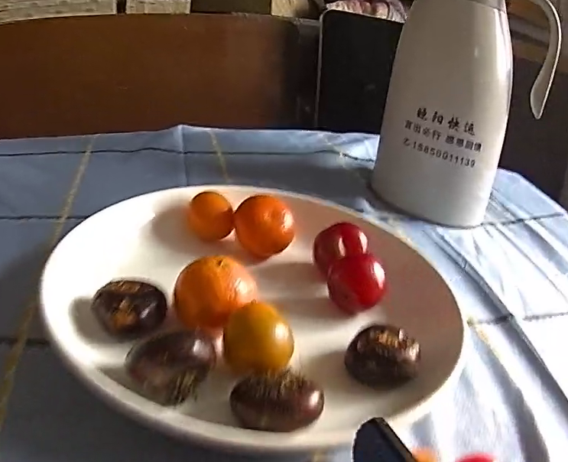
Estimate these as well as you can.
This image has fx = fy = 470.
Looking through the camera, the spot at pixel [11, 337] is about 23.9 cm away.
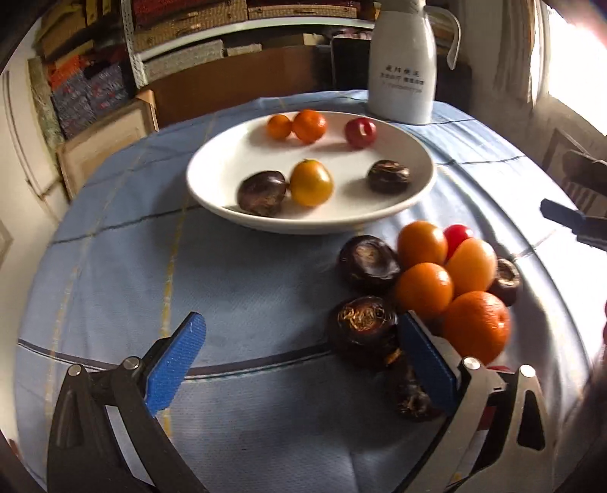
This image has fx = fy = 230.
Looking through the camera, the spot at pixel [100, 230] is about 21.8 cm away.
